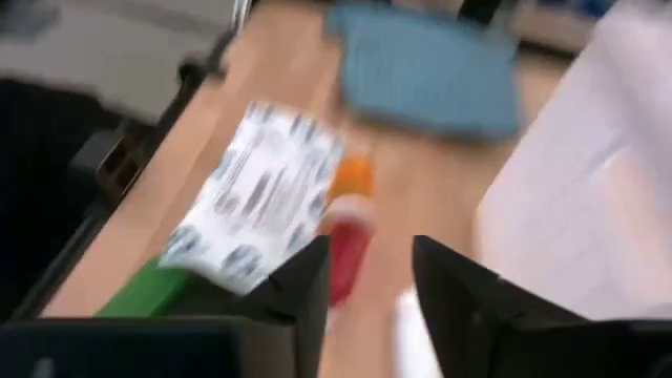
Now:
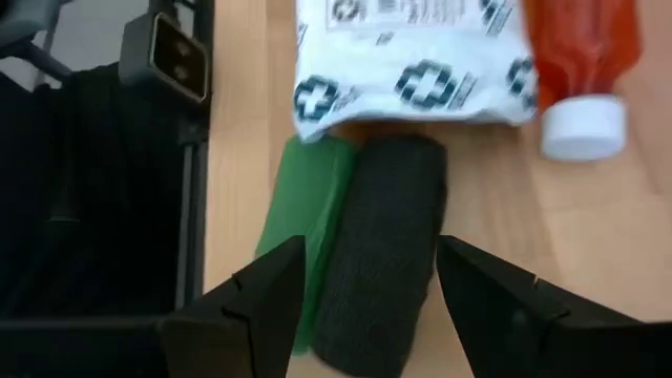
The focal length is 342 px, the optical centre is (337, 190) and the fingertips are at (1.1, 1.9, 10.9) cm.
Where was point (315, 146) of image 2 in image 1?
[162, 273]
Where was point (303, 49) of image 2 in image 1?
[194, 209]
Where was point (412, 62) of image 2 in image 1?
[242, 244]
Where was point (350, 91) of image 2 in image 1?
[198, 251]
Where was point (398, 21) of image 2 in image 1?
[248, 222]
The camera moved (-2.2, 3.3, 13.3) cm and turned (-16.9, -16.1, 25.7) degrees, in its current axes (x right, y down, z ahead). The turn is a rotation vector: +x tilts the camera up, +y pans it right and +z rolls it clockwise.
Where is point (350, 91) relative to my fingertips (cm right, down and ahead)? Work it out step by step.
Same point in image 1: (198, 251)
Lens distortion: small
Corrected for the turn = (198, 251) rotated by (16.9, 16.1, -25.7) degrees = (315, 181)
Parallax in y = 181 - 91 = 90 px
Pixels from centre = 181 - 190 = -9 px
Depth = (focal length * move down - pixels from centre * move ahead) / parallax = (342 * 3.3 - (-9) * 13.3) / 90 = (1128.6 - (-119.7)) / 90 = 1248.3 / 90 = 13.9 cm
Right of the camera = (x - centre x) * depth / focal length = (350 - 337) * 13.9 / 342 = 0.5 cm
Down from the camera = (y - centre y) * depth / focal length = (91 - 190) * 13.9 / 342 = -4.0 cm
Offset = (right, down, depth) - fingertips = (0.5, -4.0, 13.9) - (1.1, 1.9, 10.9) = (-0.6, -5.9, 3.0) cm
Between the fingers? no
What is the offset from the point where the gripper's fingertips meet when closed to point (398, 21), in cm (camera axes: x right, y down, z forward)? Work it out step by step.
Same point in image 1: (248, 222)
Lens distortion: small
Corrected for the turn = (248, 222) rotated by (16.9, 16.1, -25.7) degrees = (343, 137)
Parallax in y = 137 - 21 = 116 px
Pixels from centre = 137 - 190 = -53 px
Depth = (focal length * move down - pixels from centre * move ahead) / parallax = (342 * 3.3 - (-53) * 13.3) / 116 = (1128.6 - (-704.9)) / 116 = 1833.5 / 116 = 15.8 cm
Right of the camera = (x - centre x) * depth / focal length = (398 - 337) * 15.8 / 342 = 2.8 cm
Down from the camera = (y - centre y) * depth / focal length = (21 - 190) * 15.8 / 342 = -7.8 cm
Offset = (right, down, depth) - fingertips = (2.8, -7.8, 15.8) - (1.1, 1.9, 10.9) = (1.7, -9.7, 4.9) cm
Between the fingers? no
